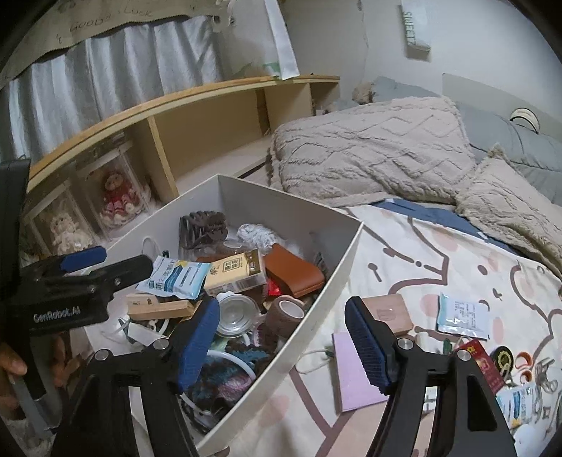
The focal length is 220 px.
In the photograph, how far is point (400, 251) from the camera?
36.5cm

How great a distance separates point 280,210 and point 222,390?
9.93 inches

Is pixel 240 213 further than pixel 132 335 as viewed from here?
Yes

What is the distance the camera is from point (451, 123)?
1.606ft

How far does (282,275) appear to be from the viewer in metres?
0.267

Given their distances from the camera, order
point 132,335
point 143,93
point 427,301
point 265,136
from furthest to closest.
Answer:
1. point 265,136
2. point 143,93
3. point 427,301
4. point 132,335

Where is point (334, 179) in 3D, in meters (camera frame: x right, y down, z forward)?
(0.118, -0.111, 0.475)

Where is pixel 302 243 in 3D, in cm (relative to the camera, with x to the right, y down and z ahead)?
(3.2, 2.2, 33.4)

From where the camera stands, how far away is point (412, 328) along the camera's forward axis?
0.809 ft

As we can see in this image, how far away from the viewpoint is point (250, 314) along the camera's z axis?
0.752ft

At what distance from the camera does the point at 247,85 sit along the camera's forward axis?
0.573 meters

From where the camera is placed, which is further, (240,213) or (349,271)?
(240,213)

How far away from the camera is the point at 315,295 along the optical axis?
0.255 m

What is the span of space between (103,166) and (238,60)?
1.973 ft

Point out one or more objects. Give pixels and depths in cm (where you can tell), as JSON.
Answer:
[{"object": "red packet", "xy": [484, 365]}, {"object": "tan square block", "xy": [389, 313], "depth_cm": 26.2}, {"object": "yellow carton", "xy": [237, 274], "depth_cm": 24.8}, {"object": "blue-white sachet", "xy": [178, 277], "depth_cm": 25.2}, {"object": "white sachet", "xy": [462, 317], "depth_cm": 22.3}, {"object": "brown leather case", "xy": [292, 270], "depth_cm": 27.1}]

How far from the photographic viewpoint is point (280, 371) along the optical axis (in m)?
0.172

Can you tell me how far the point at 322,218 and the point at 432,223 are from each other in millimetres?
282

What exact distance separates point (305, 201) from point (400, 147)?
1.303 feet
